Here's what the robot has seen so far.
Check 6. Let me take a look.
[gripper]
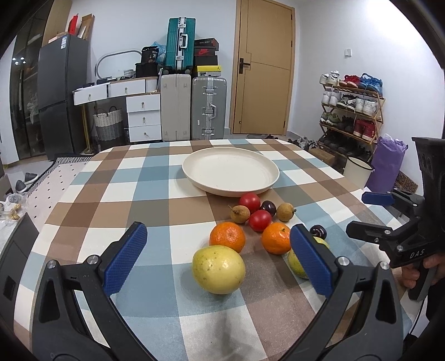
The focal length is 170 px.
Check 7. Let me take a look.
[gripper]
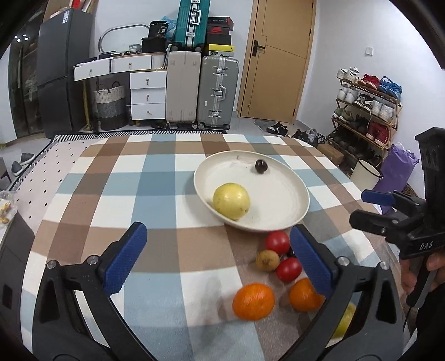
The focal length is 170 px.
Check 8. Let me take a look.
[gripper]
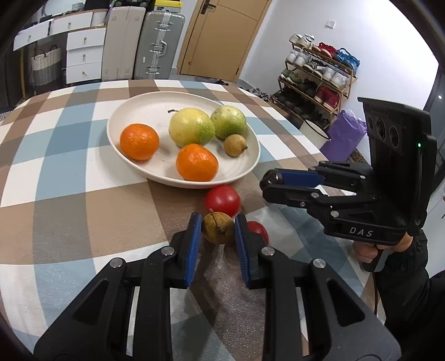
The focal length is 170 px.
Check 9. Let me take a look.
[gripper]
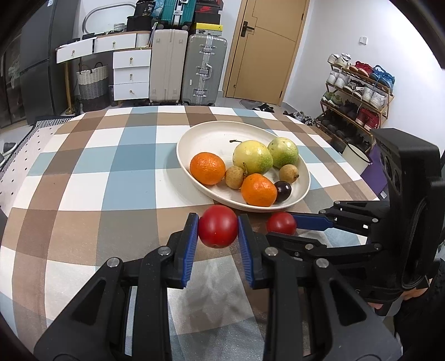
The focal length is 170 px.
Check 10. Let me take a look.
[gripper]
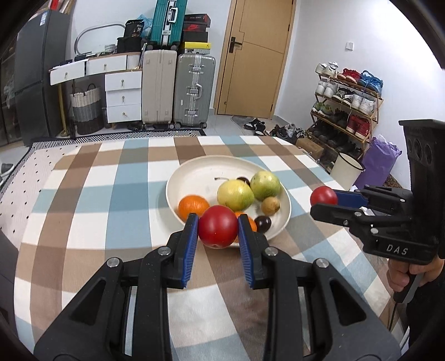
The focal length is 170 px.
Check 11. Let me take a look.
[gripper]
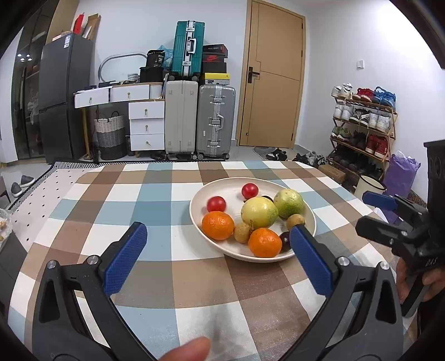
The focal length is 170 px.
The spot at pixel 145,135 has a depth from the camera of 151.1 centimeters.
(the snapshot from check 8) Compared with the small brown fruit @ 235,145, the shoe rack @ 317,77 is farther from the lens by 90.5 centimeters.
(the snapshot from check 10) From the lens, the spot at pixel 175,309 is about 13.3 centimeters away.
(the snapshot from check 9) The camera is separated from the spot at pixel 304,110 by 193.0 centimeters.
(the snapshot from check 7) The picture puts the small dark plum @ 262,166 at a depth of 32.9 centimeters.
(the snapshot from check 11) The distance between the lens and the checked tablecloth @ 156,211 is 26.7 centimeters.
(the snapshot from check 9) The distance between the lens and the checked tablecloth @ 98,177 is 18.8 centimeters.
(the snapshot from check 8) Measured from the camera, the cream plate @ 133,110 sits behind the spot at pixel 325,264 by 15.0 centimeters.
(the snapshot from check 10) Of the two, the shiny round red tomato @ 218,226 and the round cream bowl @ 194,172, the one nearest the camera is the shiny round red tomato.
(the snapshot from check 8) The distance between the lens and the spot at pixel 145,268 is 6.5 centimeters.
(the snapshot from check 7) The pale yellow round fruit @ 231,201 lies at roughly 21.6 centimeters from the camera.
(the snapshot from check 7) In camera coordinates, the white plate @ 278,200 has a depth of 28.1 centimeters.
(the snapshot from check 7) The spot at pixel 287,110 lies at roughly 221.7 centimeters from the camera.
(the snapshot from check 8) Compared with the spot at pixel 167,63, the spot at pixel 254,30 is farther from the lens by 41.3 centimeters.
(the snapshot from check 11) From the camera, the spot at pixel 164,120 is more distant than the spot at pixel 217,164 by 102.3 centimeters.
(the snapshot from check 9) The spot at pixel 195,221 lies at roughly 11.2 centimeters from the camera.
